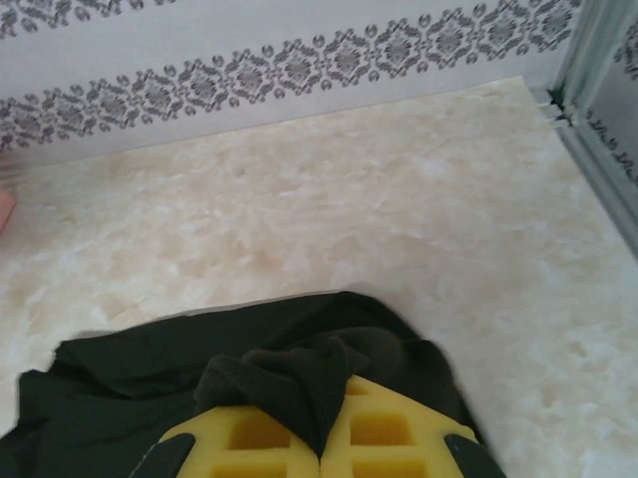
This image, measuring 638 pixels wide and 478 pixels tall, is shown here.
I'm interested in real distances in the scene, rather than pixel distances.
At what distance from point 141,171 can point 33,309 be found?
206mm

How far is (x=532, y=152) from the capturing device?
42.8 centimetres

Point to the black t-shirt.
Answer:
(129, 383)

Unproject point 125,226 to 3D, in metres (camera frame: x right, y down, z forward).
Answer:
(-0.232, -0.020, 0.465)

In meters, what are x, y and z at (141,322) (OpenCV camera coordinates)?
(-0.177, 0.079, 0.389)

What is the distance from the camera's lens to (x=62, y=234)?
0.475 metres

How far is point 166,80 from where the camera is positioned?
470mm

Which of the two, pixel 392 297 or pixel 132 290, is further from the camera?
pixel 132 290

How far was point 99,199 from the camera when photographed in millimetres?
500

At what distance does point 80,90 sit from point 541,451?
593 millimetres

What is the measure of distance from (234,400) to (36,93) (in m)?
0.556

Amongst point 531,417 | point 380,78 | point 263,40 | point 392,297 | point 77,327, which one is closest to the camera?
point 531,417

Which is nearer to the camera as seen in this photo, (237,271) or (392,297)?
(392,297)

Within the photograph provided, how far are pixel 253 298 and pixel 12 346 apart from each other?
25.6 centimetres

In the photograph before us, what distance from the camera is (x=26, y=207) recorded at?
51.5 centimetres

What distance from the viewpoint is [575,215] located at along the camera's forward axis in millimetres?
377

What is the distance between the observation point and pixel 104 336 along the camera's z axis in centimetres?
36.6

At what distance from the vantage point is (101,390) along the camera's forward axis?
33.3cm
